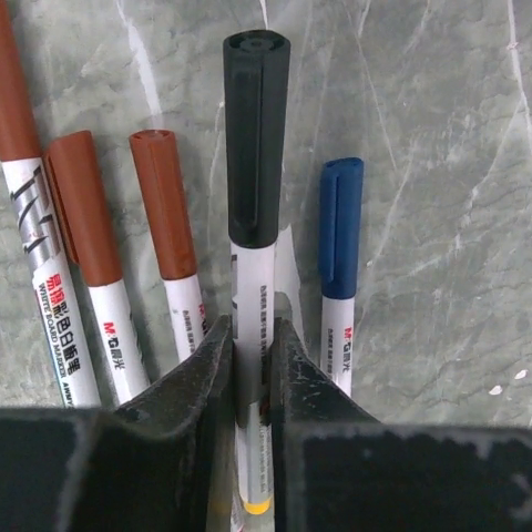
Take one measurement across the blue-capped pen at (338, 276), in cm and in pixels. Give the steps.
Real size: about 1.1 cm
Opposite edges: (320, 276), (357, 277)
Apparent size = sqrt((357 - 320)^2 + (277 - 276)^2) = 37 px
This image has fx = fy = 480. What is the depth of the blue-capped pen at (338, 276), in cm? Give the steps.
Depth = focal length * real size / apparent size = 480 * 1.1 / 37 = 14.3 cm
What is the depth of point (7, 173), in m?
0.12
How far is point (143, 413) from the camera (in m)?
0.08
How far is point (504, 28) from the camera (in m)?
0.14
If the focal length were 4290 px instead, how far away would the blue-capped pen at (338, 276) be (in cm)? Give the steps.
Depth = focal length * real size / apparent size = 4290 * 1.1 / 37 = 127.5 cm
